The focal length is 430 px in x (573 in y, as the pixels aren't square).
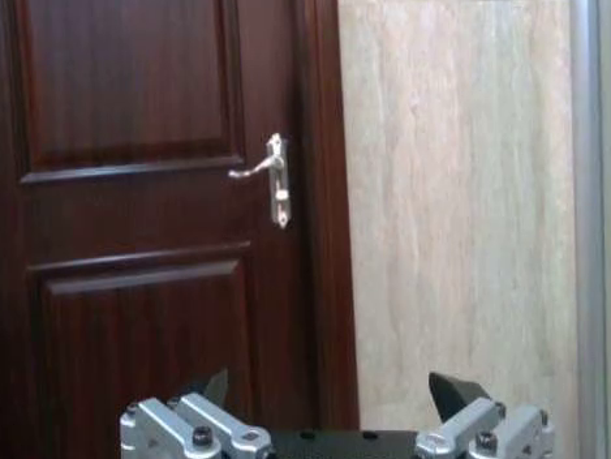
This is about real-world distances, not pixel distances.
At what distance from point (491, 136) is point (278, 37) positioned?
1.526ft

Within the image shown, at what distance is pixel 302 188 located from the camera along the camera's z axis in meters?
0.90

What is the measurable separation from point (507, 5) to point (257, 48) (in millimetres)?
514

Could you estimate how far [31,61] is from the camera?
2.754 feet

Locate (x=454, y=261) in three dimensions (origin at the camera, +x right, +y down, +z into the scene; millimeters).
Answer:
(297, 49, 854)

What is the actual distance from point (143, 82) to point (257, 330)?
17.63 inches

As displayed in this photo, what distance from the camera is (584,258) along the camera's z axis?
86.2 centimetres

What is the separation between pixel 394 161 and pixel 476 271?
23.9 centimetres

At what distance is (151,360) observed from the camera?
88.3 centimetres

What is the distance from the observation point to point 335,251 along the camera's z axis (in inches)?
31.82

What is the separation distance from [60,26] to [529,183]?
97.1 cm

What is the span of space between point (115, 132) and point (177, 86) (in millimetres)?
143

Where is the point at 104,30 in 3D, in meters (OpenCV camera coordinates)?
(-0.403, -0.298, 0.860)

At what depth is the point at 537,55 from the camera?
0.87 m

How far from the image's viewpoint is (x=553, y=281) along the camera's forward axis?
877mm

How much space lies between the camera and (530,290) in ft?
2.86

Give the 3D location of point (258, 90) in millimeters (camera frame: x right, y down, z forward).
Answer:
(-100, -218, 901)

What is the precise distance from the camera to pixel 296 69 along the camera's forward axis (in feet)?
2.90
